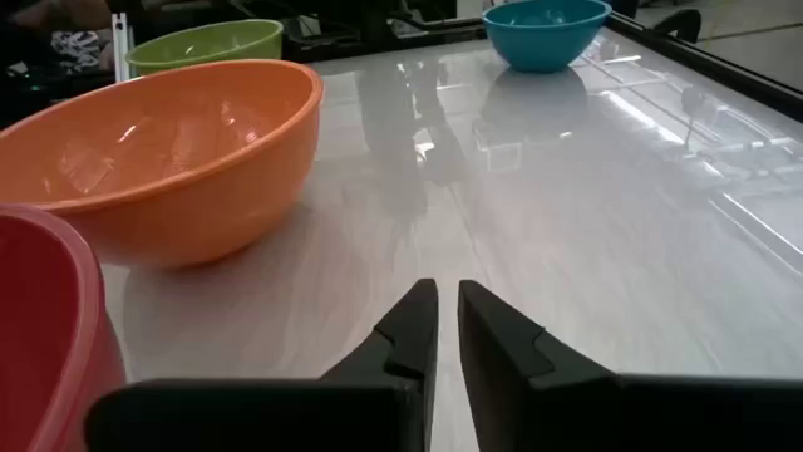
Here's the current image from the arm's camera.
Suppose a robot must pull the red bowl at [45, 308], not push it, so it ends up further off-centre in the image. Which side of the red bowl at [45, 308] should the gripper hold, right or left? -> Left.
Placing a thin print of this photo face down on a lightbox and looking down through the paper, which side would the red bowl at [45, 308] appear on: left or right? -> Right.
